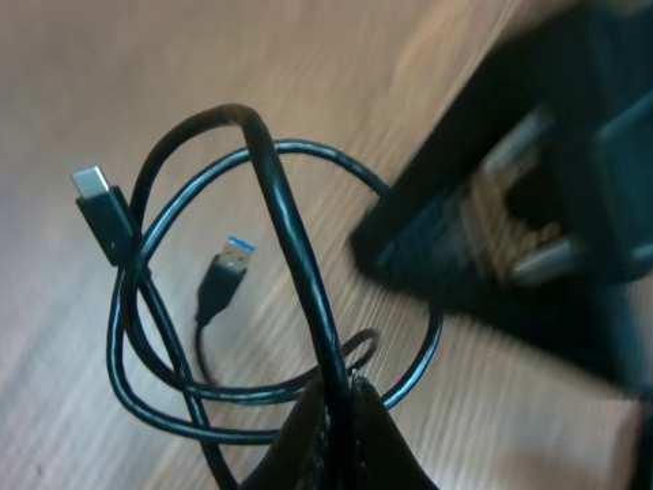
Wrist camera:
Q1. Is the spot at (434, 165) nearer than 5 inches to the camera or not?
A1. Yes

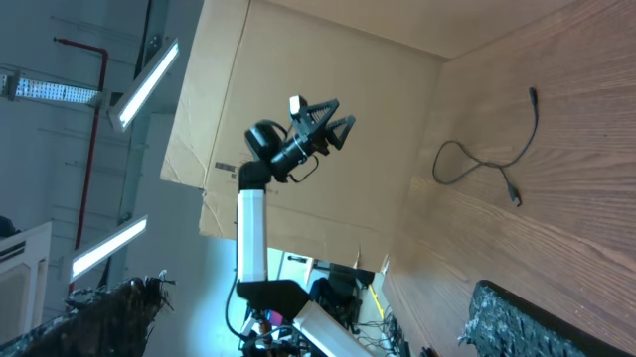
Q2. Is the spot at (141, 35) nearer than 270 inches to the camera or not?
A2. Yes

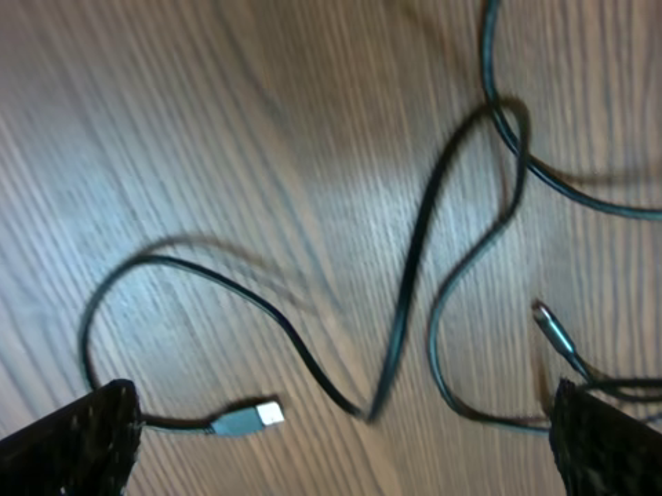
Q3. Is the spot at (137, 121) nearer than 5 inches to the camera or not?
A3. No

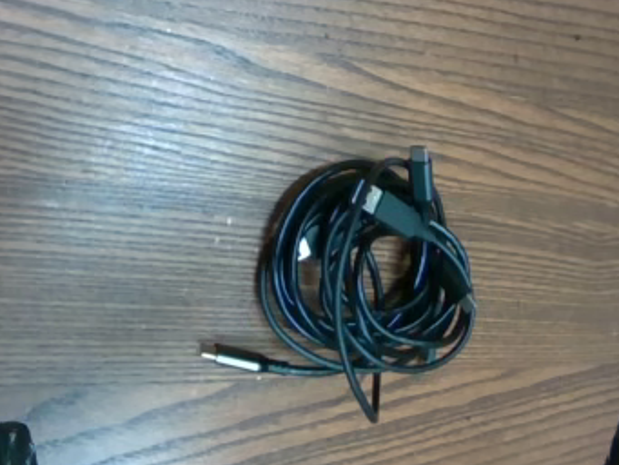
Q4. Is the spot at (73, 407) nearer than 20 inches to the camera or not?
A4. Yes

